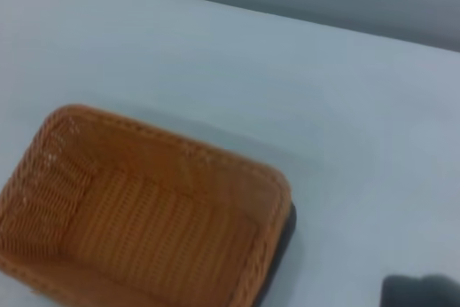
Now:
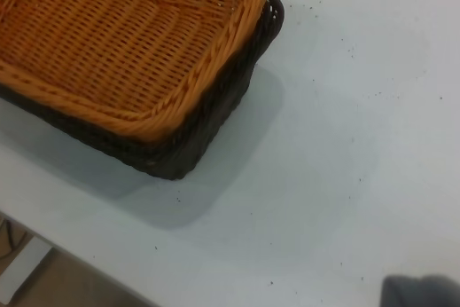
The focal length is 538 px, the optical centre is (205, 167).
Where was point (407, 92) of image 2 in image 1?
[408, 244]
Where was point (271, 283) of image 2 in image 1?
out of view
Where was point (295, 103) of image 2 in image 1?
[316, 264]
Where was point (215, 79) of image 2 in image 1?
[251, 304]
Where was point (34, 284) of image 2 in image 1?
out of view
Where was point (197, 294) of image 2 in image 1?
out of view
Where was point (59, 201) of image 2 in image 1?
out of view
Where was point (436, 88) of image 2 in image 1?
[432, 237]
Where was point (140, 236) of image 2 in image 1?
out of view
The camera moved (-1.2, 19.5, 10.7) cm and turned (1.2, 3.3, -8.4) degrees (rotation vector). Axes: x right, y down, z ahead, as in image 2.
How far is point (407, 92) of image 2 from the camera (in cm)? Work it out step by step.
Match in image 1: (408, 244)
Lens distortion: small
With the camera's turn undone = (408, 244) rotated by (-1.2, -3.3, 8.4) degrees = (360, 280)
Disparity in y = 280 − 92 = 188 px
Pixels from centre = 280 − 167 = 113 px
Depth = (focal length × move down − pixels from centre × move ahead) / disparity = (538 × 19.5 − 113 × 10.7) / 188 = (10491 − 1209.1) / 188 = 9281.9 / 188 = 49.4 cm
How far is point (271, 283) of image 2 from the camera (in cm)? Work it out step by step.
Match in image 1: out of view, so can't triangulate
Estimated depth ≈ 42.0 cm
